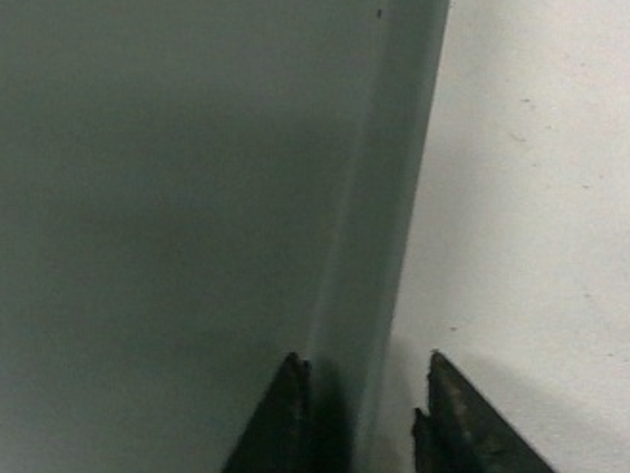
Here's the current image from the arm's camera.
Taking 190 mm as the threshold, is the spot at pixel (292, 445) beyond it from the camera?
No.

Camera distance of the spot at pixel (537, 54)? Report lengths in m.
0.131 m.

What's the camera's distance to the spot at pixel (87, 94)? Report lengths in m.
0.120 m.

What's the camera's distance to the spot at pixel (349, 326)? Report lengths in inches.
4.1 in.

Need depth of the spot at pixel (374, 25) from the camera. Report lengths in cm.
12.6 cm.

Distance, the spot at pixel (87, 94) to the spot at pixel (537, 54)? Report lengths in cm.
7.5 cm.

